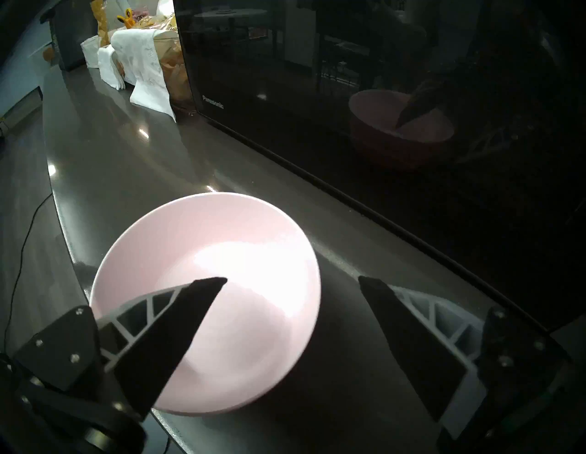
Q: Guess how far point (247, 57) is from the lens. Answer in cm. Round it.
A: The distance between the camera and point (247, 57) comes out to 17 cm.
Q: camera to point (186, 119) longer than camera to the small pale pink round bowl @ (241, 253)? Write 1 for yes and 0 for no.
A: 1
Q: Need the farther of point (280, 40) and point (439, 401) from the camera.
A: Between point (280, 40) and point (439, 401), the greater distance from the camera belongs to point (280, 40).
Q: Which has the larger distance to the camera, point (295, 12) or point (188, 33)?
A: From the camera's viewpoint, the farther of point (295, 12) and point (188, 33) is point (188, 33).
Q: depth from camera for point (91, 141)
Answer in cm. Round it.
A: The photo places point (91, 141) at a depth of 26 cm.
